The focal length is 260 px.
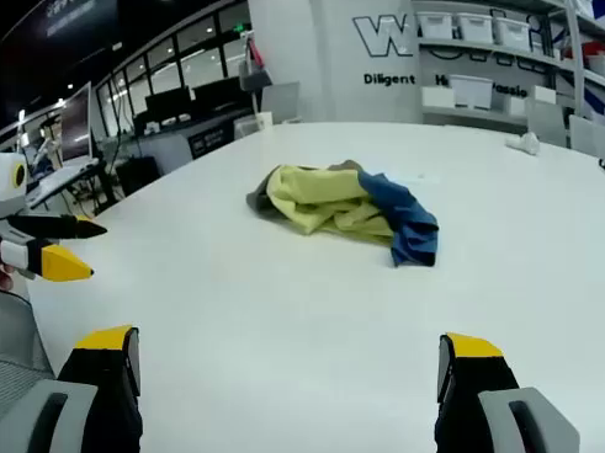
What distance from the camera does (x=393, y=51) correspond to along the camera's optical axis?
2.029 meters

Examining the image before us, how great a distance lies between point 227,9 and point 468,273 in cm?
430.0

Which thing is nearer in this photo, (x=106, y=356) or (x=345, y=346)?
(x=106, y=356)

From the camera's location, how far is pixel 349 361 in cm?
19.1

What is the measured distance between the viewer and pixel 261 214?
0.425m

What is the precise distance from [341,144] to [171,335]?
674 millimetres

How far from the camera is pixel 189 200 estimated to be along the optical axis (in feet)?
1.718

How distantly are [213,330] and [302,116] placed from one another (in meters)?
2.606

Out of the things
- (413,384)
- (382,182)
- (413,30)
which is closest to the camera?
(413,384)

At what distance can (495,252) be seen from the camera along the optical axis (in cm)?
26.4

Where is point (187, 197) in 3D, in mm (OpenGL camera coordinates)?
(-252, 63, -535)

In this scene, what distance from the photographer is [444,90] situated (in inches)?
63.06

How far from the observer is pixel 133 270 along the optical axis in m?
0.324

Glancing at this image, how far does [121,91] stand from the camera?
174.31 inches

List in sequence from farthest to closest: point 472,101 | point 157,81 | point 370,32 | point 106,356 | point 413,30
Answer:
point 157,81 > point 370,32 > point 472,101 > point 413,30 > point 106,356

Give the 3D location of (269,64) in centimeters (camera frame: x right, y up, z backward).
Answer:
(-32.6, 170.7, -235.8)

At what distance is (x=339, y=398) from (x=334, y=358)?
0.037 m

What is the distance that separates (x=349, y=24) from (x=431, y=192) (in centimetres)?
256.1

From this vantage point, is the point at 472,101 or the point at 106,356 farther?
the point at 472,101

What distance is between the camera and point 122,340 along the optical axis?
0.078 m

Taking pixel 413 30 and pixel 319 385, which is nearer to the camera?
pixel 319 385

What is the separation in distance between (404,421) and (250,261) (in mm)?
249

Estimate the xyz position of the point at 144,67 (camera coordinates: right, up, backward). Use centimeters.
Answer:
(-318.0, 326.5, -387.7)
